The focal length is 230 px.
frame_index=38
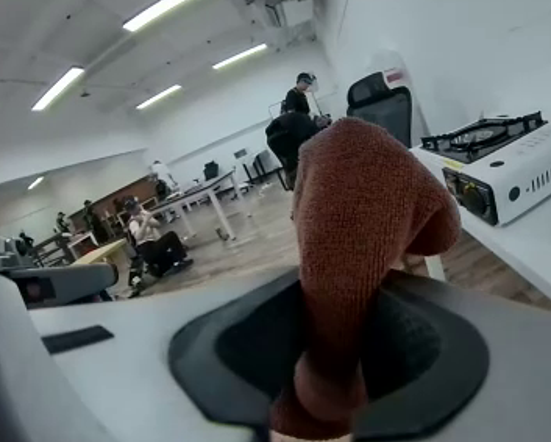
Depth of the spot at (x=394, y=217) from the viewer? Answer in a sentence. The depth is 8 cm.
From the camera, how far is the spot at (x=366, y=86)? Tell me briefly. Roughly 122 cm from the viewpoint.
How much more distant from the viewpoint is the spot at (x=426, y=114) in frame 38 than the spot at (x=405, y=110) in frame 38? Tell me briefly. Roughly 29 cm.
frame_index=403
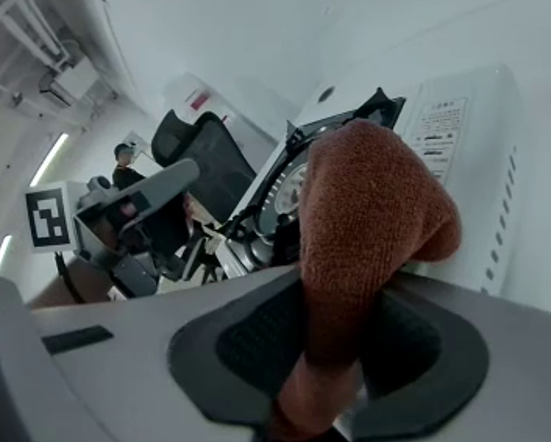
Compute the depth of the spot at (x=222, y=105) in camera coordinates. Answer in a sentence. The spot at (x=222, y=105) sits about 146 cm away.
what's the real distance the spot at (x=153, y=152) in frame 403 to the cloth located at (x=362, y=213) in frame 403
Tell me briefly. Close to 133 cm.
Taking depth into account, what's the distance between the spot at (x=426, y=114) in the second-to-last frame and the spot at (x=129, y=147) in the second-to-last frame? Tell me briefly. roughly 581 cm
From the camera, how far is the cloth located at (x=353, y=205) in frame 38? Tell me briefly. 8 cm from the camera.
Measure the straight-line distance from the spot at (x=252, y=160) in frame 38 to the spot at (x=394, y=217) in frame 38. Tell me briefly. Looks like 508 cm.
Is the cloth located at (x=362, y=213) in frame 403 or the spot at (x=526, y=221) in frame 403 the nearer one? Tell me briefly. the cloth located at (x=362, y=213) in frame 403
